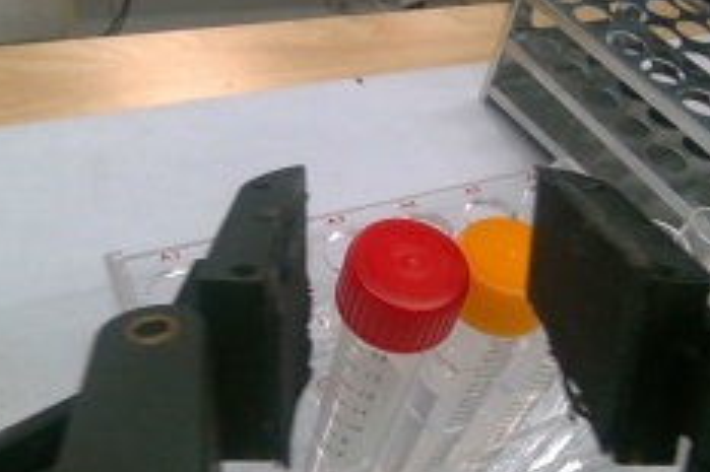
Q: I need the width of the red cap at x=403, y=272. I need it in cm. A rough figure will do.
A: 2 cm
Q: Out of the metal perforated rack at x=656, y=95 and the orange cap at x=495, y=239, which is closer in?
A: the orange cap
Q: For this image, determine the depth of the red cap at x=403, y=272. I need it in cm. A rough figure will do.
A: 10 cm
